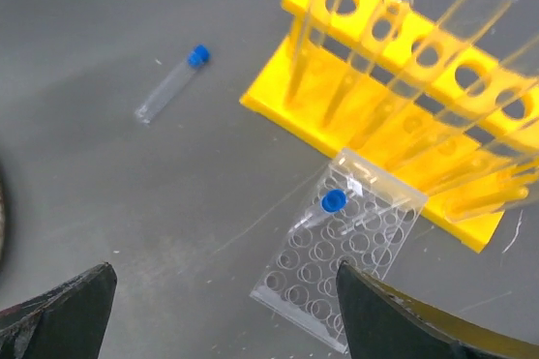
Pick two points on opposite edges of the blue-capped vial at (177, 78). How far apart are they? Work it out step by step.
Real size ≈ 8.5 cm
Edges: (138, 119), (207, 48)
Size in pixels = √((207 - 138)² + (119 - 48)²) = 99 px
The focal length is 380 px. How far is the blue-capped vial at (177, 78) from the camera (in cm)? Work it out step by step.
Distance from the camera = focal length × real size / size in pixels = 380 × 8.5 / 99 = 32.6 cm
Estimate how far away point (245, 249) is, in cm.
30.8
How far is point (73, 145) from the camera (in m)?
0.32
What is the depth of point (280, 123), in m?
0.32
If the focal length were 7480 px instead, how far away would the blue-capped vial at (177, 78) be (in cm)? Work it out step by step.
Distance from the camera = focal length × real size / size in pixels = 7480 × 8.5 / 99 = 642.2 cm
